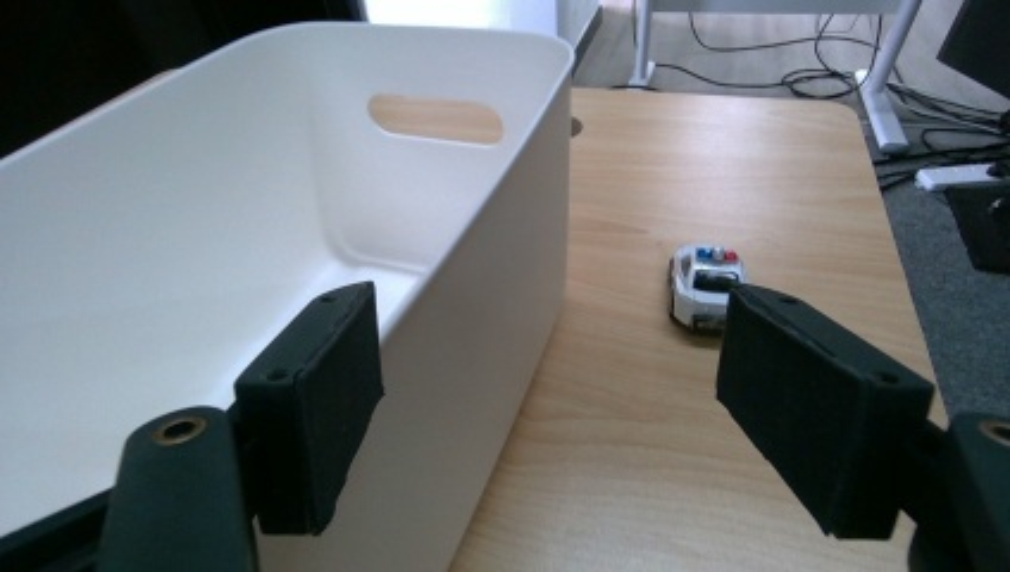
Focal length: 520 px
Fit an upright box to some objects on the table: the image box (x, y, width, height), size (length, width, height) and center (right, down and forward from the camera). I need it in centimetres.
silver toy car: [667, 243, 79, 88], [4.0, 3.9, 3.8], [10.5, 0.4, 28.5] cm

